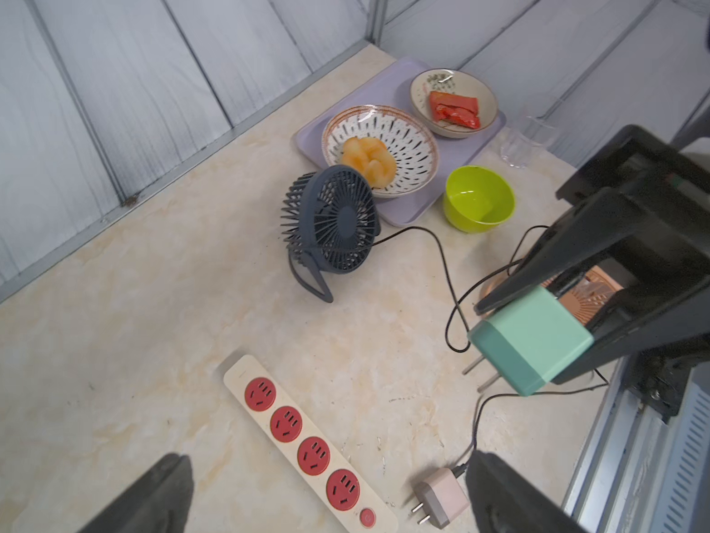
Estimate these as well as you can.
Forward distance along the approach axis, fingertips to the power strip seen at 342,489? In m, please. Return JSON.
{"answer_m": 0.136}

The dark fan seen at 329,209 left of the gripper? Return JSON.
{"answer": false}

teleop check: sideways distance from claw to the power strip seen at 342,489? In m, please. Return JSON. Count left as positive.
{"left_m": -0.025}

How far ahead of the fingertips, in the direction they point, is the mint-green plug adapter seen at 532,337? In m, please. Return JSON.
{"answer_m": 0.062}

Where is the mint-green plug adapter seen at 532,337 left-right relative to the gripper fingers, and how far? In m, please. Return JSON. Positive means left.
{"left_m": -0.107}

In the direction the fingers point, how far is the dark fan seen at 329,209 ahead of the jaws? In m, please. Return JSON.
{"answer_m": 0.315}

